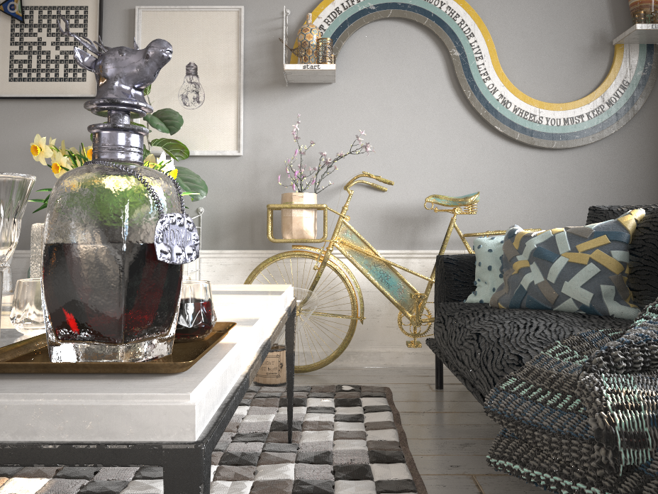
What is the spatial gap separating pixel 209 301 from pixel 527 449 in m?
0.66

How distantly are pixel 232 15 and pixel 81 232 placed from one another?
2865 mm

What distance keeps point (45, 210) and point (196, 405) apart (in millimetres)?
3059

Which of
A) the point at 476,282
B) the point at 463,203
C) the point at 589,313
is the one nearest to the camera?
the point at 589,313

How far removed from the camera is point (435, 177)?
3.29 meters

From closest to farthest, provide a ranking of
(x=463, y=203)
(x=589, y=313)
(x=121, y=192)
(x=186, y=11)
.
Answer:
1. (x=121, y=192)
2. (x=589, y=313)
3. (x=463, y=203)
4. (x=186, y=11)

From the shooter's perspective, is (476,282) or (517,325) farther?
(476,282)

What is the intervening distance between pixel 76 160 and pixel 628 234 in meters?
1.67

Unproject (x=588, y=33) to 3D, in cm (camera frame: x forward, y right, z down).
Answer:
(328, 139, -114)

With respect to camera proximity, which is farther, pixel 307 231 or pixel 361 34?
pixel 361 34

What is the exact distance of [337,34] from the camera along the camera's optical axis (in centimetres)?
325

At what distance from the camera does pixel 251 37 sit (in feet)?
10.8

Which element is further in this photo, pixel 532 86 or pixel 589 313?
pixel 532 86

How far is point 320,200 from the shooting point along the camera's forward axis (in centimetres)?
330

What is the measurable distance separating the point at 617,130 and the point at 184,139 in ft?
7.52

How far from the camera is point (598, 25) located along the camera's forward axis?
3276 mm

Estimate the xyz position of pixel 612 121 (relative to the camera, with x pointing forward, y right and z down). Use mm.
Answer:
(3246, 1487, -660)

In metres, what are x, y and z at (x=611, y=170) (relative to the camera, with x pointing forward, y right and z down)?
(3.29, 1.49, -0.40)

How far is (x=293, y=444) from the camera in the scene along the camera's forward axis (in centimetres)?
201

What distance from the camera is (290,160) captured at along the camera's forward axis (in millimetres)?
3296

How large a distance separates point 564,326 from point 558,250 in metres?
0.44

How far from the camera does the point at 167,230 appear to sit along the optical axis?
727 millimetres

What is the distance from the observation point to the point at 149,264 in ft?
2.33
